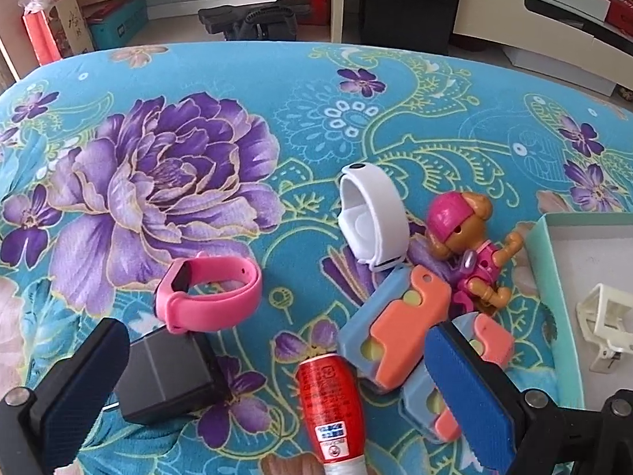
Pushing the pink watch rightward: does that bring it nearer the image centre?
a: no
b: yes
b
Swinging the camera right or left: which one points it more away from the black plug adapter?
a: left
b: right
b
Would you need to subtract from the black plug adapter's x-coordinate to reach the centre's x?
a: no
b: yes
a
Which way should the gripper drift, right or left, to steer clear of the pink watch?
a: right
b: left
a
